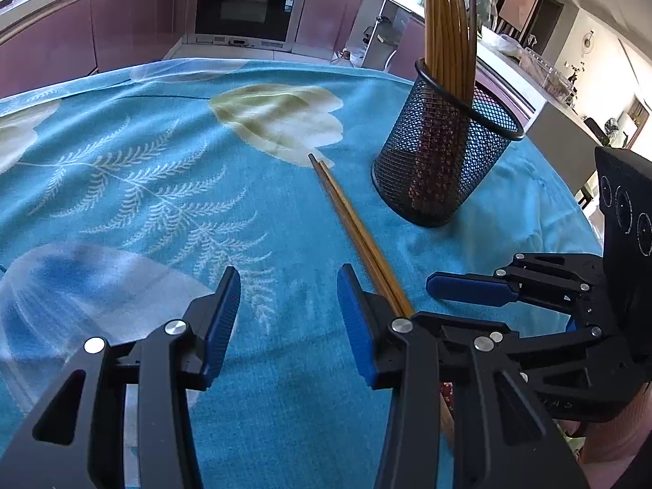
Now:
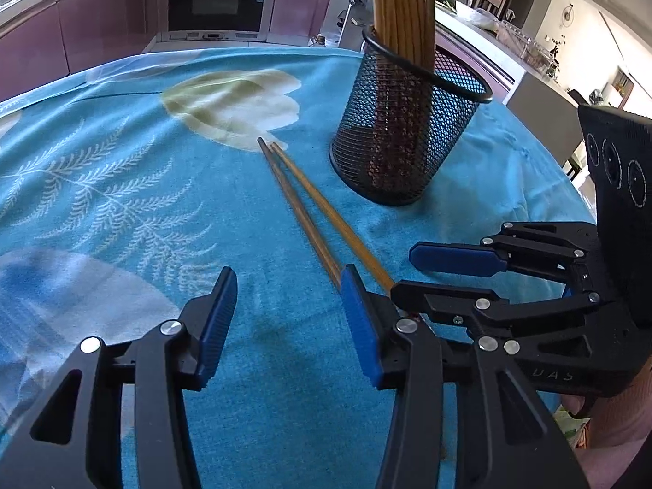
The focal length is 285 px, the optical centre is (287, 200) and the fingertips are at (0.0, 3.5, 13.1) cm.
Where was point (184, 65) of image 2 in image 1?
[231, 74]
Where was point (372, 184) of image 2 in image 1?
[412, 205]
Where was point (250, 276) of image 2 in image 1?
[304, 284]
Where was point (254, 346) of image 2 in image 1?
[305, 349]
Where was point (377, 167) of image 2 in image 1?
[417, 191]
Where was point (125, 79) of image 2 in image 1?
[172, 81]
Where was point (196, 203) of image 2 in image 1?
[250, 212]
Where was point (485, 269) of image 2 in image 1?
[498, 299]
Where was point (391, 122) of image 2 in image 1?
[433, 150]
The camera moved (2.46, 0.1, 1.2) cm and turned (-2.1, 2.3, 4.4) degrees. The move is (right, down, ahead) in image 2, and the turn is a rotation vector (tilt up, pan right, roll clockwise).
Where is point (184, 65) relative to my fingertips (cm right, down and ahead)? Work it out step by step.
In image 1: (231, 74)
Lens distortion: too large to triangulate
Depth by eye ≈ 25.0 cm
Right of the camera ≈ -10.4 cm
Down from the camera ≈ -13.6 cm
Offset = (right, down, depth) - fingertips = (-10.4, -13.6, 25.0) - (0.0, 3.5, 13.1) = (-10.4, -17.1, 11.9) cm
Would closing now pinch that exact spot? no
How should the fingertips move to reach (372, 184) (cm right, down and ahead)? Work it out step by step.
In image 1: (412, 205)
Lens distortion: too large to triangulate
Depth by eye ≈ 18.1 cm
Right of the camera ≈ 5.6 cm
Down from the camera ≈ -1.1 cm
Offset = (right, down, depth) - fingertips = (5.6, -1.1, 18.1) - (0.0, 3.5, 13.1) = (5.6, -4.6, 5.0) cm
Would closing now pinch that exact spot? no
